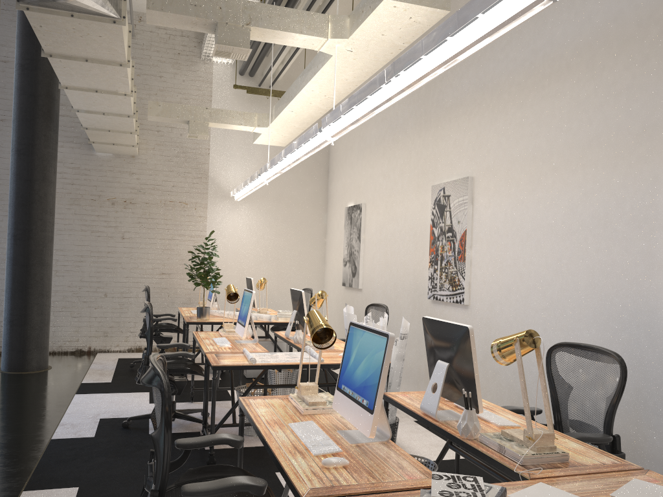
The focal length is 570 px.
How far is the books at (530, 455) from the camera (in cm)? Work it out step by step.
Edges: (478, 438), (568, 461)
Actual size ~ 38.7 cm
Apparent size = sqrt((568 - 478)**2 + (461 - 438)**2) = 93 px
Distance from the camera = focal length * actual size / apparent size = 570 * 38.7 / 93 = 237.2 cm
